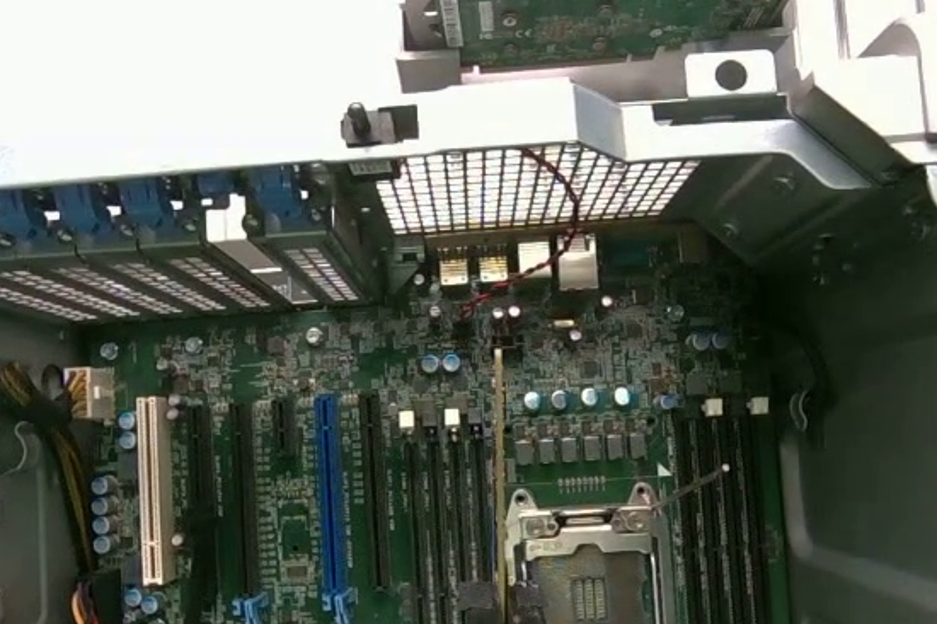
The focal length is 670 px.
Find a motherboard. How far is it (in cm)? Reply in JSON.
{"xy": [300, 496], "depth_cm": 31.9}
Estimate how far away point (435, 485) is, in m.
0.316
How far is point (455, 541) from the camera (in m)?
0.314
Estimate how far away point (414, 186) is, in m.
0.234
